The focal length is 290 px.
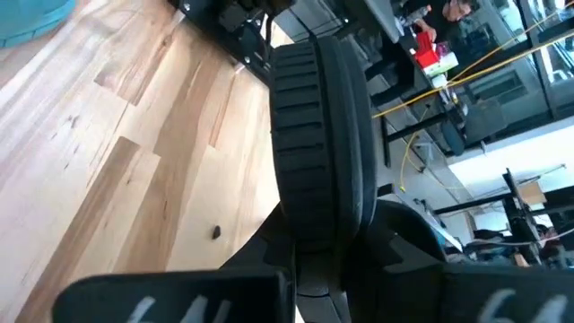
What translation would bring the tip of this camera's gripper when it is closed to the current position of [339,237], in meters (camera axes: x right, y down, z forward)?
(0.002, 0.002, -0.030)

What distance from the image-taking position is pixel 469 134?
135.62 inches

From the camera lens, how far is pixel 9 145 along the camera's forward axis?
22.1 centimetres

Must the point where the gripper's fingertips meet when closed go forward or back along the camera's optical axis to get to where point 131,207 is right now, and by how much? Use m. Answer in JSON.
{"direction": "forward", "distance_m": 0.163}

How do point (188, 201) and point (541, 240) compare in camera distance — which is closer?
point (188, 201)

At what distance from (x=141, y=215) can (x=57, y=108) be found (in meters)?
0.120

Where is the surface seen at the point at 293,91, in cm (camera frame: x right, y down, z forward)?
(0.0, -2.0, 7.9)

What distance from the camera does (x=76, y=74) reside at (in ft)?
0.905

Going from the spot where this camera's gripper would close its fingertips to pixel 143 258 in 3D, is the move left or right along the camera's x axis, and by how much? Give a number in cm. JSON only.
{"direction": "left", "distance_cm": 14.6}

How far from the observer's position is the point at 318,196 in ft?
0.249

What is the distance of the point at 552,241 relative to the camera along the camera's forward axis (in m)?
2.608

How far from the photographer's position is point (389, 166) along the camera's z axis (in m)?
3.081

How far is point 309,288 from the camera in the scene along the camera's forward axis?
0.090 m

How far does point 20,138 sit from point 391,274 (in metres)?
0.293

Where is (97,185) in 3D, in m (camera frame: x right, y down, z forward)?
(-0.174, 0.020, 0.256)

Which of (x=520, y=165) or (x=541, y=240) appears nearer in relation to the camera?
(x=541, y=240)

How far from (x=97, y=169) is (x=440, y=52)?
106.25 inches

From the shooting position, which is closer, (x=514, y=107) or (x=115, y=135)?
(x=115, y=135)

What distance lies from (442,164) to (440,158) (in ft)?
0.315

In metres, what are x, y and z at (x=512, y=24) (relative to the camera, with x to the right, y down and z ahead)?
(2.497, -1.563, 3.247)

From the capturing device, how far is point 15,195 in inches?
8.41

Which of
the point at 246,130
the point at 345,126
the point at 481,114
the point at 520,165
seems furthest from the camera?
the point at 520,165

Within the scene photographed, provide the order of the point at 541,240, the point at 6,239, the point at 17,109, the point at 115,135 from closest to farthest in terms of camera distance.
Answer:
the point at 6,239 → the point at 17,109 → the point at 115,135 → the point at 541,240

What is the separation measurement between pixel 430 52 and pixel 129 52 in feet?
8.003

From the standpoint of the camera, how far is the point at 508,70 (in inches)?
140.22

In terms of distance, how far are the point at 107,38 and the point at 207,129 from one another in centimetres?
14.5

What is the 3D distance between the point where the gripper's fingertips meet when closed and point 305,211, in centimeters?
3.3
